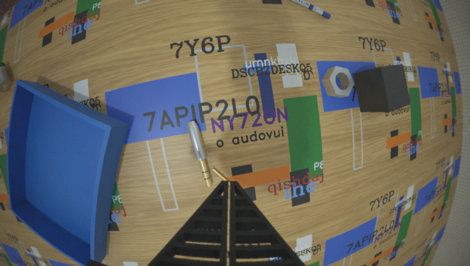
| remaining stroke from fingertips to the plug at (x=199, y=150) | 0.07m. |
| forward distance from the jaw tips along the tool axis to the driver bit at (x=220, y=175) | 0.07m. |
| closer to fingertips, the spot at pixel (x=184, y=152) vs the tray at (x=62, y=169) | The spot at pixel (x=184, y=152). |
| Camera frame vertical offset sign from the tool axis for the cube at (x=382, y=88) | Up. |
